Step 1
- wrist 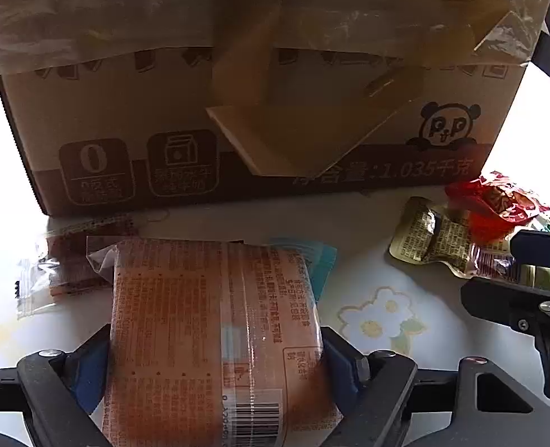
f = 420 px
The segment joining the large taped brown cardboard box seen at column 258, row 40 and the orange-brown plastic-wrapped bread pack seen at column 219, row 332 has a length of 0.116 metres.
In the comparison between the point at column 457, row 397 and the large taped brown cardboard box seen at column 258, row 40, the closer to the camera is the point at column 457, row 397.
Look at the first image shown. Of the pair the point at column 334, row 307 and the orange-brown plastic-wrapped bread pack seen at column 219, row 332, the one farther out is the point at column 334, row 307.
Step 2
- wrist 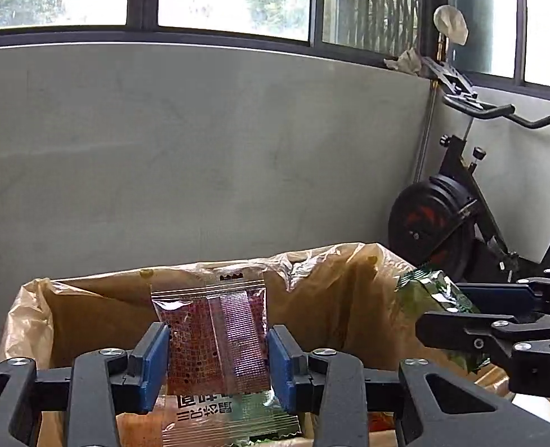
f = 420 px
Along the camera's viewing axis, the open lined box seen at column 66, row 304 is 0.280 metres out.
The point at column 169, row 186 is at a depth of 1.437 metres.
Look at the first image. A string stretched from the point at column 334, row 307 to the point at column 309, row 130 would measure 0.087 metres.
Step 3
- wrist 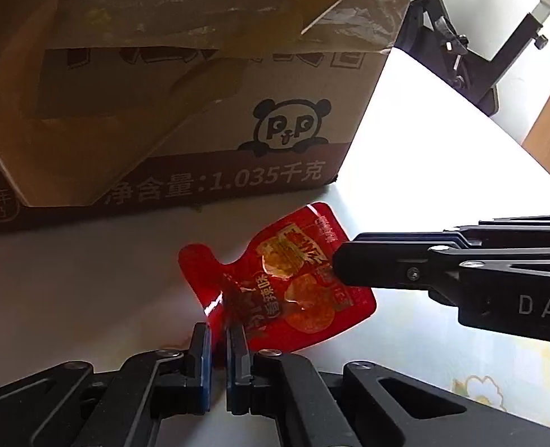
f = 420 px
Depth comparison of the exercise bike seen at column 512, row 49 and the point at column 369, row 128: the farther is the exercise bike seen at column 512, row 49.
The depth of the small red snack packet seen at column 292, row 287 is 0.145 metres.
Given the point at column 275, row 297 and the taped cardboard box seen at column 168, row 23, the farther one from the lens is the point at column 275, row 297.
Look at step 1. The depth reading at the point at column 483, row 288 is 0.171 metres.
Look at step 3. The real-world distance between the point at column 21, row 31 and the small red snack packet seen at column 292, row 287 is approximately 0.121 metres.
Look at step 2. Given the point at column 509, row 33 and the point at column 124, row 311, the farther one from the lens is the point at column 509, row 33.
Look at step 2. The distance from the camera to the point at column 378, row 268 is 0.367 metres.
